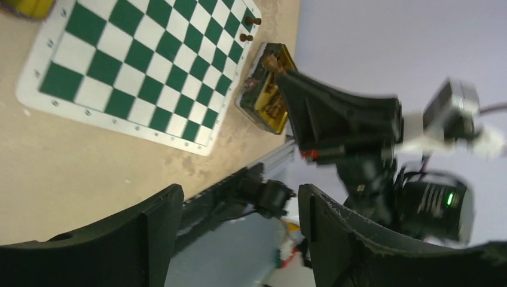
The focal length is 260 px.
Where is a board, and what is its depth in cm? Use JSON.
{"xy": [133, 70], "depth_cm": 36.4}
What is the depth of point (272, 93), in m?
0.700
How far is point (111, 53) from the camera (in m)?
0.335
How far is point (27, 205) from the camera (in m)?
0.307
